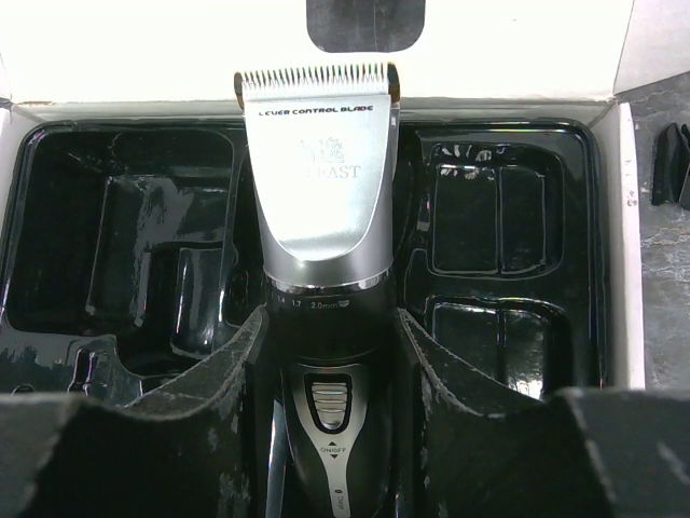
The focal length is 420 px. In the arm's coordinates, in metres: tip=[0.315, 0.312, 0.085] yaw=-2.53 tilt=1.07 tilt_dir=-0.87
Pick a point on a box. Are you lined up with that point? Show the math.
Box: at (525, 59)
Where the gripper would land if lowered vertically: (337, 318)
Error right in the image ≈ 0.071 m
Error up in the image ≈ 0.092 m
Image right, in the arm's axes = (cos(yaw), sin(yaw)) = (cos(-2.53), sin(-2.53)) = (-0.819, -0.574)
Image up, in the arm's axes = (-sin(yaw), cos(yaw)) = (0.574, -0.819)
Move = error right × image right + error up × image up = 0.071 × (-0.819, -0.574) + 0.092 × (0.574, -0.819) = (-0.005, -0.116) m
Goal = tip + move = (0.315, 0.312) + (-0.005, -0.116) = (0.310, 0.196) m
Distance to move = √((-0.005)² + (-0.116)²) = 0.116 m
Lined up (within 0.02 m)? 0.116 ≥ 0.02, so no
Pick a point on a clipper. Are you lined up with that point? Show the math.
Clipper: at (321, 123)
Where the gripper would land if lowered vertically: (337, 318)
Error right in the image ≈ 0.005 m, after correcting for the viewing angle (in raw pixels, the point is left of the landing spot)
Error up in the image ≈ 0.047 m
Image right, in the arm's axes = (cos(yaw), sin(yaw)) = (cos(-2.53), sin(-2.53)) = (-0.819, -0.574)
Image up, in the arm's axes = (-sin(yaw), cos(yaw)) = (0.574, -0.819)
Move = error right × image right + error up × image up = 0.005 × (-0.819, -0.574) + 0.047 × (0.574, -0.819) = (0.023, -0.041) m
Goal = tip + move = (0.315, 0.312) + (0.023, -0.041) = (0.338, 0.271) m
Distance to move = √(0.023² + (-0.041)²) = 0.047 m
Lined up (within 0.02 m)? 0.047 ≥ 0.02, so no
